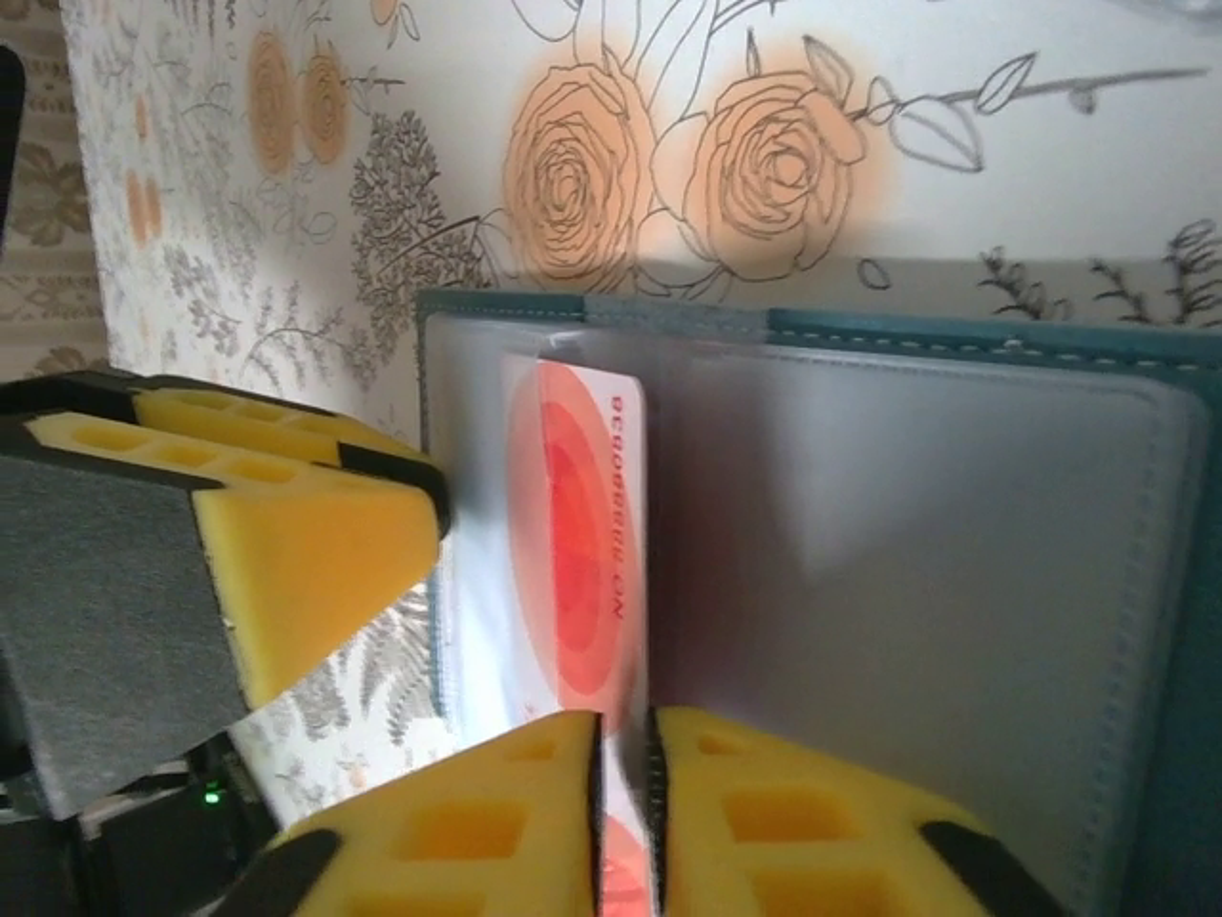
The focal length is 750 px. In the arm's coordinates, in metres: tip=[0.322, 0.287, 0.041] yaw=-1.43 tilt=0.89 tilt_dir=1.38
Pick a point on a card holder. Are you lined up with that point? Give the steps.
Card holder: pixel (923, 526)
Going straight down, the gripper lands at: (718, 696)
Error right in the picture ~ 0.029 m
Error up in the picture ~ 0.030 m
Picture right, in the arm's axes = (cos(yaw), sin(yaw)) = (cos(-1.43), sin(-1.43)) = (0.140, -0.990)
Picture up, in the arm's axes = (-sin(yaw), cos(yaw)) = (0.990, 0.140)
Move = error right * picture right + error up * picture up = 0.029 * (0.140, -0.990) + 0.030 * (0.990, 0.140) = (0.034, -0.025) m
Goal = tip + move = (0.322, 0.287) + (0.034, -0.025) = (0.356, 0.262) m
Distance to move = sqrt(0.034**2 + (-0.025)**2) = 0.042 m
Lined up (within 0.02 m)? 0.042 >= 0.02, so no
